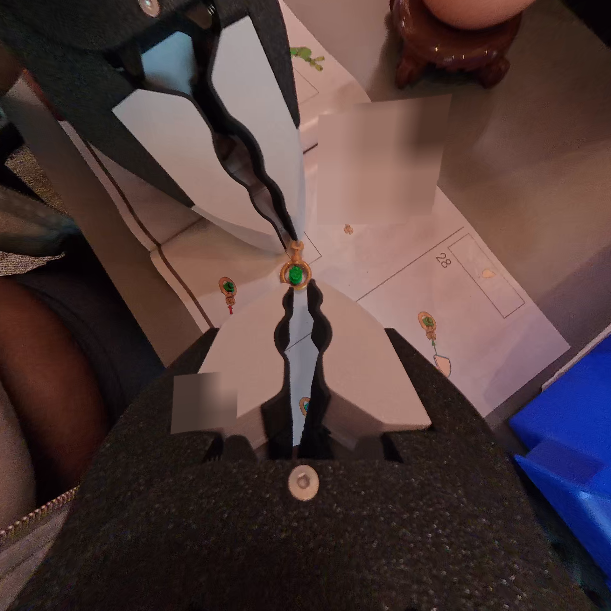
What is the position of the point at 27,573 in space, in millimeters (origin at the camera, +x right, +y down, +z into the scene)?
(-103, 99, 95)

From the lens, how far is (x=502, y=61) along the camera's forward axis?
16.3 centimetres

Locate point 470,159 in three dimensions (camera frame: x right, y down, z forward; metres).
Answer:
(0.110, -0.098, 0.171)

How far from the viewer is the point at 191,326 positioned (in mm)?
154

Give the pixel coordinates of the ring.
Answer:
[295, 273]

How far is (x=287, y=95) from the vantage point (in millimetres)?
115

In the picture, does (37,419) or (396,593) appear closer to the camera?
(396,593)

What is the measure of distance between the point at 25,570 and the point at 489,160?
0.309 m

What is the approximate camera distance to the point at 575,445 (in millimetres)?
102

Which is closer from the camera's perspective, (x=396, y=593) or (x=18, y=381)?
(x=396, y=593)

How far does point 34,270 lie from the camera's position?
0.229 meters

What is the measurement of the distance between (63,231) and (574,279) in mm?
407

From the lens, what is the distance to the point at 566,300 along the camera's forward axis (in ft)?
0.520

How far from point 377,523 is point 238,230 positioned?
0.127m

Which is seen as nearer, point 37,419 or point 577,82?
point 37,419

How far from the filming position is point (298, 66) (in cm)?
17.9

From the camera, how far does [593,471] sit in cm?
8.9

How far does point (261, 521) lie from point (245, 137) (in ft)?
0.462
